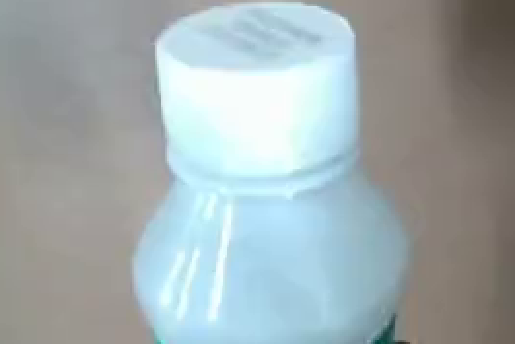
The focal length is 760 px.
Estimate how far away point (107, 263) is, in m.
0.26
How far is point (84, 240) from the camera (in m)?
0.25
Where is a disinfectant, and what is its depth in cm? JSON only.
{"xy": [274, 253], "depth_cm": 10.6}
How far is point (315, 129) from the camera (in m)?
0.10
